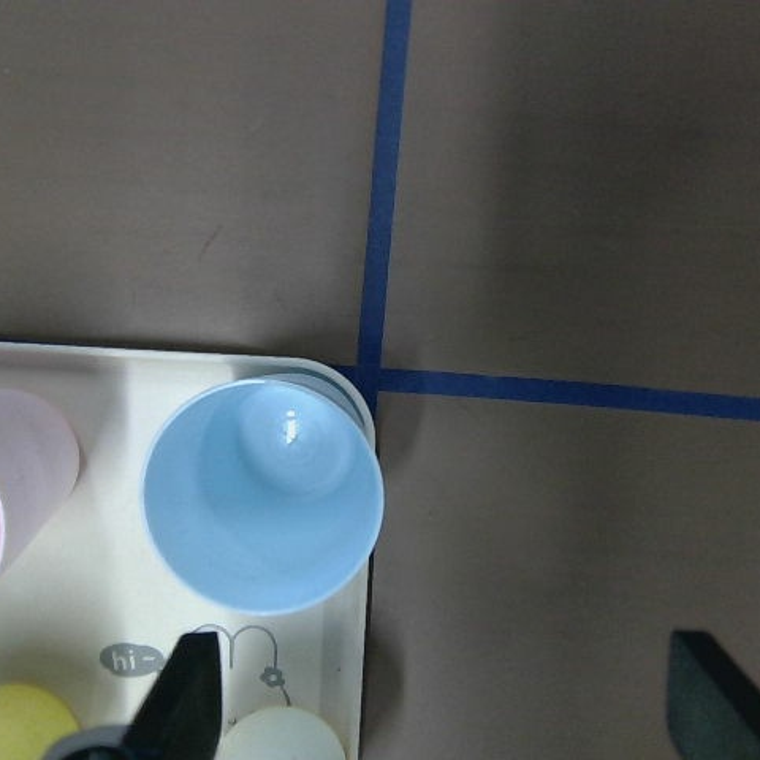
(1) What distance lies between the tray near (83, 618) and the tips of the gripper (cm)? Just the number.
Solution: 17.6
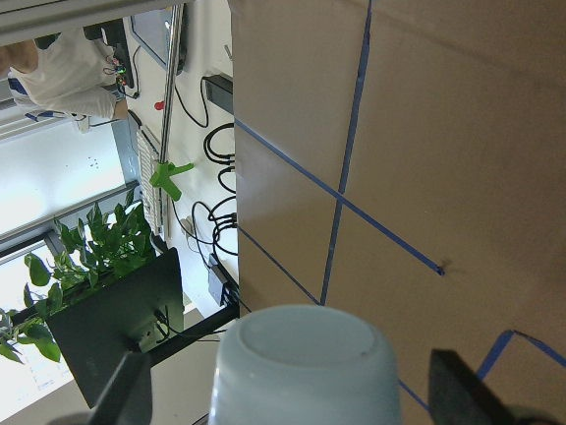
(2) What distance lies between the white cup and the tips of the gripper (cm)? Just the number.
Solution: 3.2
